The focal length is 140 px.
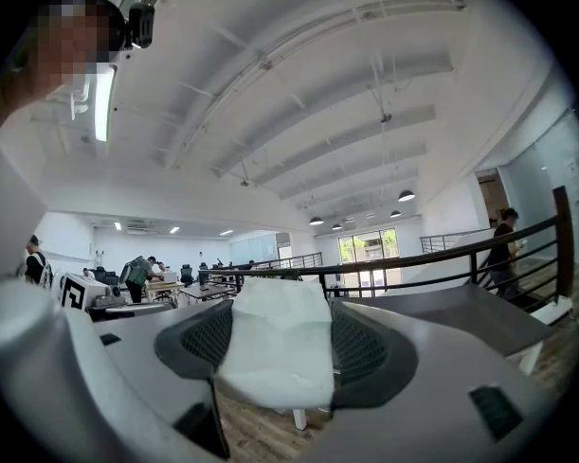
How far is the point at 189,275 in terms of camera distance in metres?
5.244

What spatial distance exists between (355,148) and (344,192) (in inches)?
107.31

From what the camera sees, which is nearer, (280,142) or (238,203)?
(280,142)

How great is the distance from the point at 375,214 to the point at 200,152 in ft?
26.071

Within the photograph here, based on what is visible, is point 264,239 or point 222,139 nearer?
point 222,139

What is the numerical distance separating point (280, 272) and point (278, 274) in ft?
0.217

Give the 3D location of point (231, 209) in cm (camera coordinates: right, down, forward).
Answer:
(-179.7, -68.8, 427.3)

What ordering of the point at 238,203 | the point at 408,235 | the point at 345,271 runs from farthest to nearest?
the point at 408,235
the point at 238,203
the point at 345,271

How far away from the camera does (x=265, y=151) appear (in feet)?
12.047

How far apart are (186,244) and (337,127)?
26.458 feet

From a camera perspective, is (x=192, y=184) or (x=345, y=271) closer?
(x=345, y=271)

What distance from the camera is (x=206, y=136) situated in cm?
254.7

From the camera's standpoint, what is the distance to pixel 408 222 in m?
6.295

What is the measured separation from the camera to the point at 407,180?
4718 mm

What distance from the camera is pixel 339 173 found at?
499.5 centimetres

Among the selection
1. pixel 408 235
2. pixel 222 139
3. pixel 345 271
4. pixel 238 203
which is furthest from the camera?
pixel 408 235

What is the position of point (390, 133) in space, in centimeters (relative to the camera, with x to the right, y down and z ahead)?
(273.2, -262.4, 303.0)

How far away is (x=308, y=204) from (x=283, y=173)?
9.509 ft

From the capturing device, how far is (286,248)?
696.1cm

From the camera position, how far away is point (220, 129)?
2489 mm

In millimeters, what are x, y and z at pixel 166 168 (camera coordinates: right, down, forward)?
(-3019, -1602, 2728)

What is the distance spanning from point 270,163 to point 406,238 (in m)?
7.320

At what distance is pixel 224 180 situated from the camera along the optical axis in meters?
4.201
